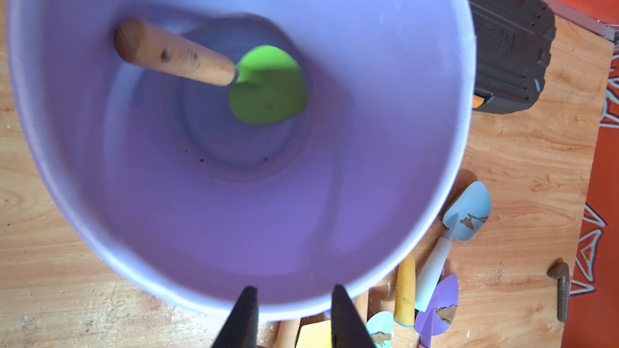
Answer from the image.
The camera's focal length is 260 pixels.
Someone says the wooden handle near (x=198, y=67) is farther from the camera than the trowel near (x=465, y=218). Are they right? no
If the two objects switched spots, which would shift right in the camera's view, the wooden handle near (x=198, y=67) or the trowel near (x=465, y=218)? the wooden handle
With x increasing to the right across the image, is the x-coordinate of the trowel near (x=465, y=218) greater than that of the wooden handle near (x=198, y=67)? yes
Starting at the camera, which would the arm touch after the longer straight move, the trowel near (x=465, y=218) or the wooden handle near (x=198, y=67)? the trowel
